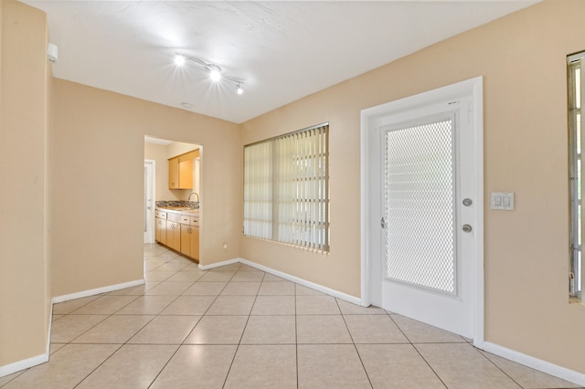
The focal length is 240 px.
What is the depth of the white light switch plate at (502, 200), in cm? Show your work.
Edge pixels: (490, 201), (514, 201)
True size: about 18.0 cm
Apparent size = 514 - 490 = 24 px
Distance from the camera = focal length * true size / apparent size = 240 * 18.0 / 24 = 180.0 cm
